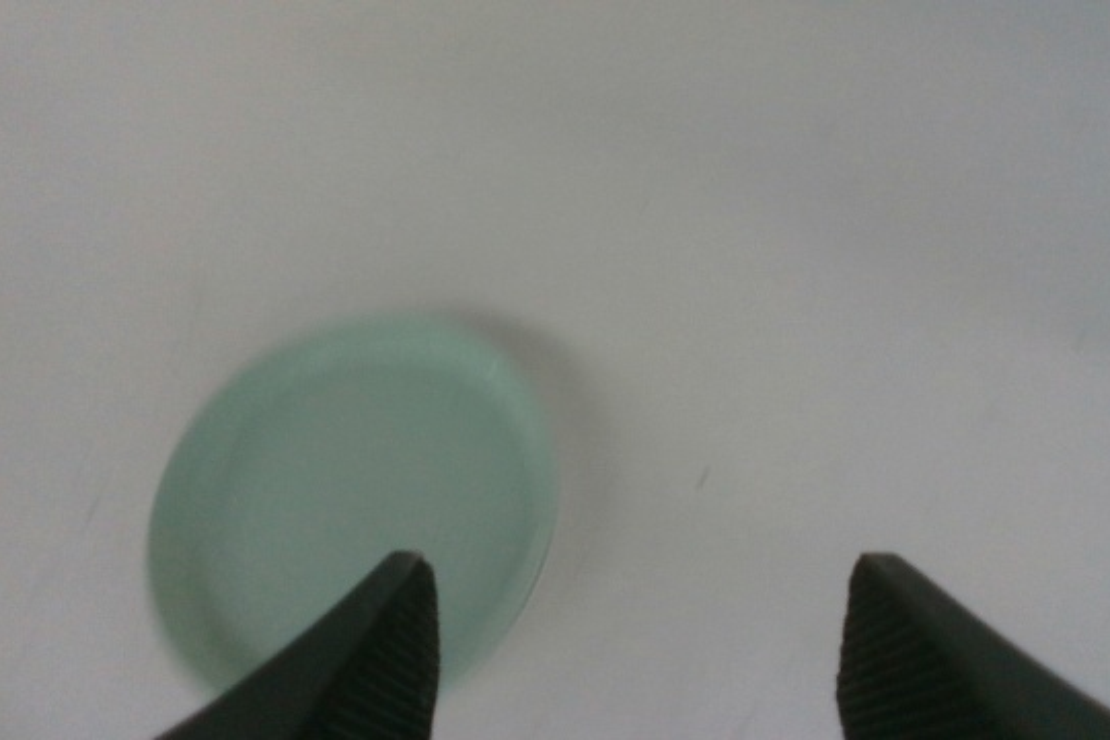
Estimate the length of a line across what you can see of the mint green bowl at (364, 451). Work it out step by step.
Physical size ≈ 18.5 cm
Edges: (154, 504), (555, 500)
Size in pixels = √((555 − 154)² + (504 − 500)²) = 401 px
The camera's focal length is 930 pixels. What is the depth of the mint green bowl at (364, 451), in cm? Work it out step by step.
Depth = focal length × physical size ÷ size in pixels = 930 × 18.5 ÷ 401 = 42.9 cm
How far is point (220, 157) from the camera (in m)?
0.565
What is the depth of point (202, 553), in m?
0.436
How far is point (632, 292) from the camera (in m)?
0.481
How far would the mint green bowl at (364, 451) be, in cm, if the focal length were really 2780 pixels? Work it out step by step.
Depth = focal length × physical size ÷ size in pixels = 2780 × 18.5 ÷ 401 = 128.3 cm
